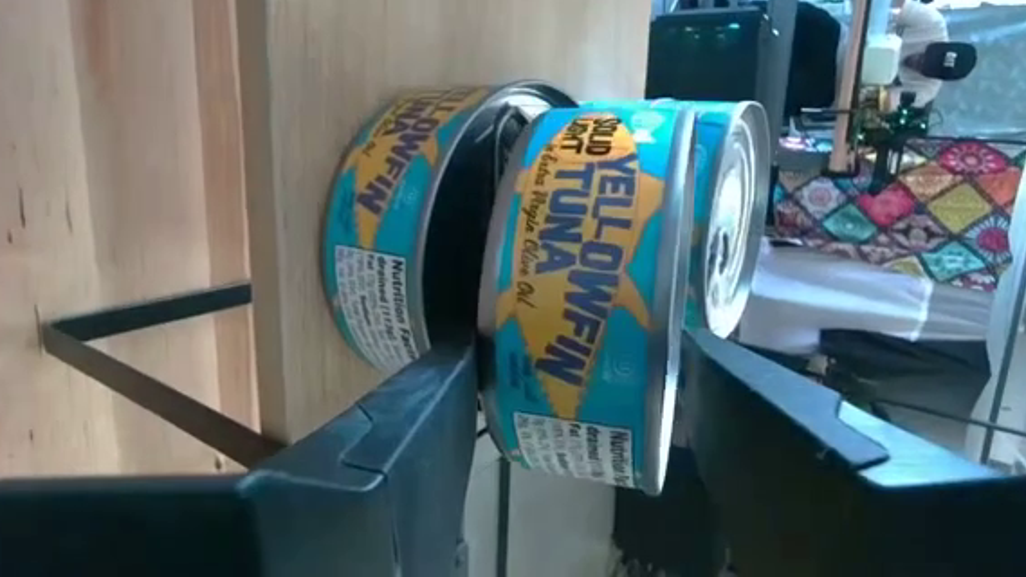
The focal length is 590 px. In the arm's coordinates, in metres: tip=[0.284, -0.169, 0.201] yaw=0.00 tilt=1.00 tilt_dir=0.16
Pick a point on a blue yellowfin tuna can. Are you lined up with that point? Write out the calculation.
Blue yellowfin tuna can: pixel (586, 251)
Where the gripper would land if it went straight down: (95, 231)
Error right in the image ≈ -0.005 m, ignoring height (the point only appears right of the landing spot because of the viewpoint)
Error up in the image ≈ 0.020 m, ignoring height (the point only appears below the landing spot because of the viewpoint)
Image right, in the arm's axes = (cos(yaw), sin(yaw)) = (cos(0.00), sin(0.00)) = (1.000, 0.000)
Image up, in the arm's axes = (-sin(yaw), cos(yaw)) = (0.000, 1.000)
Move = error right × image right + error up × image up = -0.005 × (1.000, 0.000) + 0.020 × (0.000, 1.000) = (-0.005, 0.020) m
Goal = tip + move = (0.284, -0.169) + (-0.005, 0.020) = (0.279, -0.149) m
Distance to move = √((-0.005)² + 0.020²) = 0.021 m
Lined up (within 0.02 m)? 0.021 ≥ 0.02, so no
